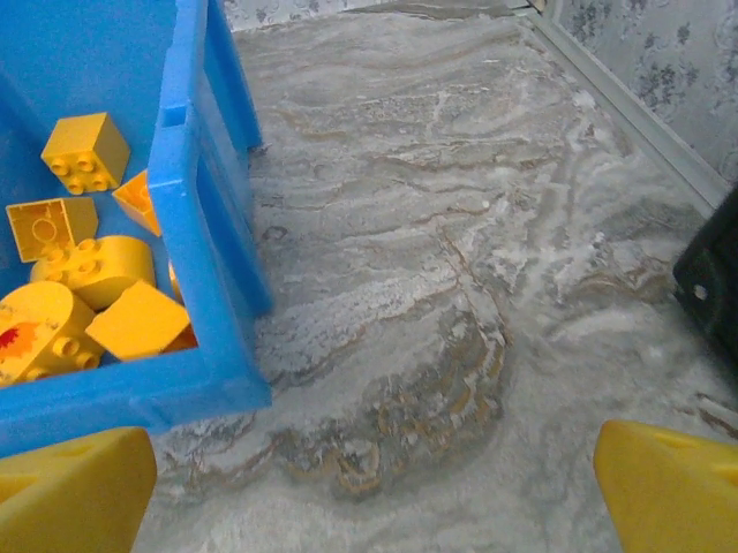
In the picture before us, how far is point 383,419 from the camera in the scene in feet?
0.64

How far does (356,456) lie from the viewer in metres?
0.19

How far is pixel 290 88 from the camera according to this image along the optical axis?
0.35m

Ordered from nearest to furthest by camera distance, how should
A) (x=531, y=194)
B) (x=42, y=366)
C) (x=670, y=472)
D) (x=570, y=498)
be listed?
(x=670, y=472) → (x=570, y=498) → (x=42, y=366) → (x=531, y=194)

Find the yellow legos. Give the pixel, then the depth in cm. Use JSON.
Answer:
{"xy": [88, 272], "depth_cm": 21.9}

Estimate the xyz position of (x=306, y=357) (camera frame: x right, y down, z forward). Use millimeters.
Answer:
(-31, 38, 214)

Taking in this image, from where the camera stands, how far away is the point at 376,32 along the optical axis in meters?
0.39

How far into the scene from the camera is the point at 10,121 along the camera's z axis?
0.28 metres

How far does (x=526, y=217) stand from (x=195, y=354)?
0.19 meters

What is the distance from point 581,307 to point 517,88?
189 millimetres

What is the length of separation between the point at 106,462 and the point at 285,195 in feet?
0.72

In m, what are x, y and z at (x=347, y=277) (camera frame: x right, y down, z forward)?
(-0.012, 0.000, 0.240)

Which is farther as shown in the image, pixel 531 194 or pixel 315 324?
pixel 531 194

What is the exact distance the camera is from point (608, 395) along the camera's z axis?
0.19 meters

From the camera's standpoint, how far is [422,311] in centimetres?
22.4

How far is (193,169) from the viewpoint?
0.13 metres

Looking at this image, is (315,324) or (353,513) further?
(315,324)

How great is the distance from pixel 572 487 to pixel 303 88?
31.9cm
